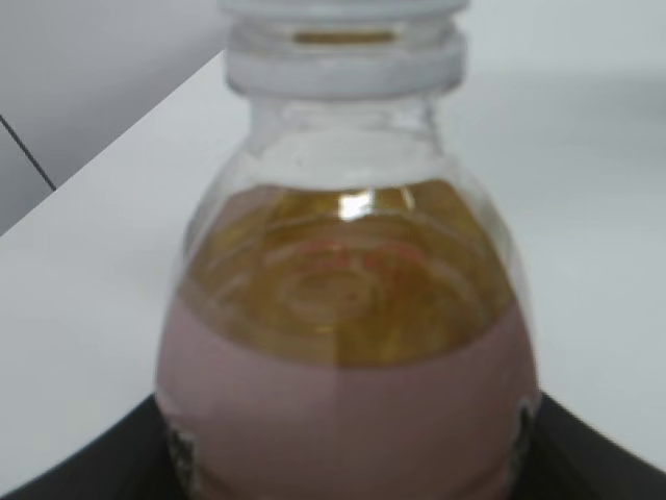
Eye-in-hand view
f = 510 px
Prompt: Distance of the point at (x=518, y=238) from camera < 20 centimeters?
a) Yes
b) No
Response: b) No

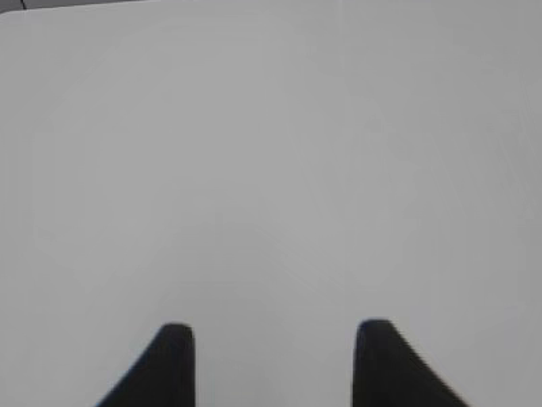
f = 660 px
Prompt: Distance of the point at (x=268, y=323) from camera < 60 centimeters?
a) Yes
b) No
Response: a) Yes

